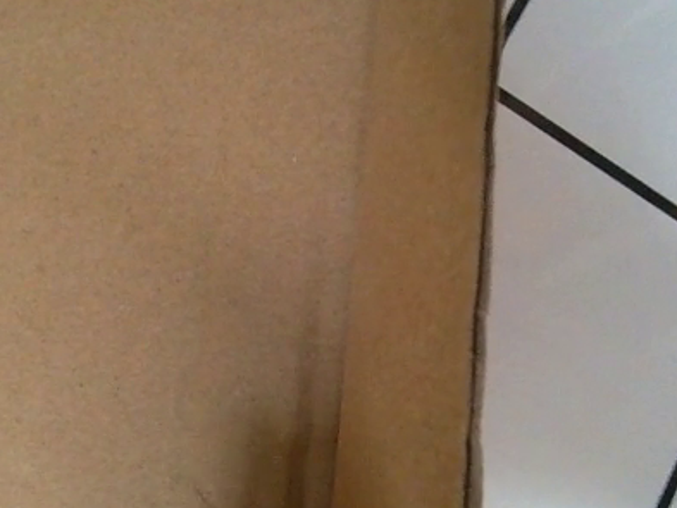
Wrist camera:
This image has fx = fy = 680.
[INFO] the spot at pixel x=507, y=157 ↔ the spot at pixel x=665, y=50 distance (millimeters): 61
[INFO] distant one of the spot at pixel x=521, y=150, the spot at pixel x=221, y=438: spot at pixel x=521, y=150
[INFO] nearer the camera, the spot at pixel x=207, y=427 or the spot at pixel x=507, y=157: spot at pixel x=207, y=427
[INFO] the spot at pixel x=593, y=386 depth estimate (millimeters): 178
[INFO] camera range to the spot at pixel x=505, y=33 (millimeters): 190
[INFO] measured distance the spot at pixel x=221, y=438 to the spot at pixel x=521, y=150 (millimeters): 108
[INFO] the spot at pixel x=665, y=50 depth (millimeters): 200
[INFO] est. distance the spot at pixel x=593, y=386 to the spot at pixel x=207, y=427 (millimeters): 102
